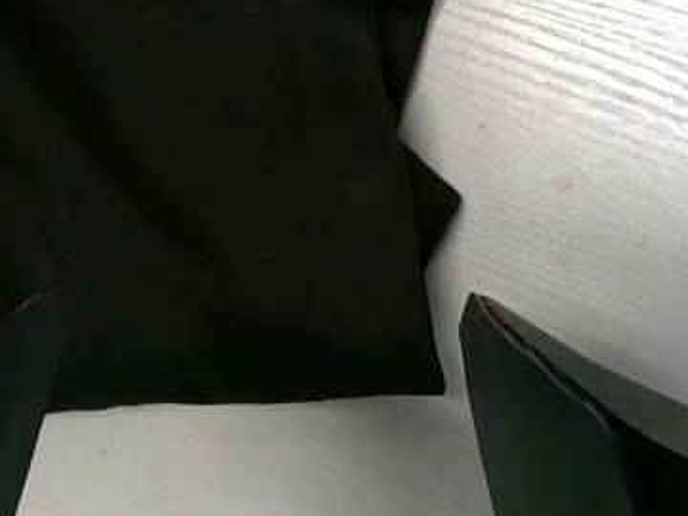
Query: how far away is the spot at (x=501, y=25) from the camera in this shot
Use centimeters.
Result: ~21.6cm
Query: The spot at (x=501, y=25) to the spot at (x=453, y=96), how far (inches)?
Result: ~0.9in
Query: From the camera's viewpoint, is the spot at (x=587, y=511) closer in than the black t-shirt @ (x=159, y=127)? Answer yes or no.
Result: yes
